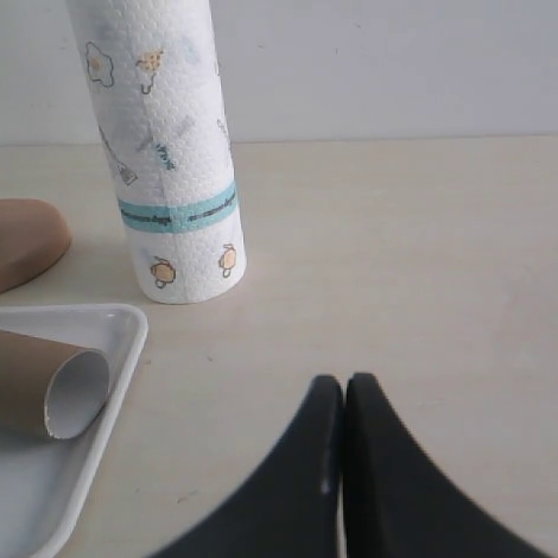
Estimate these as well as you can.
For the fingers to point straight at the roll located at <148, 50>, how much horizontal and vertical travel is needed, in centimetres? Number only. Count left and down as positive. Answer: 10.9, -6.7
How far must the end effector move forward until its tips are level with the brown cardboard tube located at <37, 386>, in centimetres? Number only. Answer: 16.3
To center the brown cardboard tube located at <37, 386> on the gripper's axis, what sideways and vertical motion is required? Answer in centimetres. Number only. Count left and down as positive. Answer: 15.8, 9.5
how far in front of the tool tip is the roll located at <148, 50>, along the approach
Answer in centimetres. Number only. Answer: 25.4
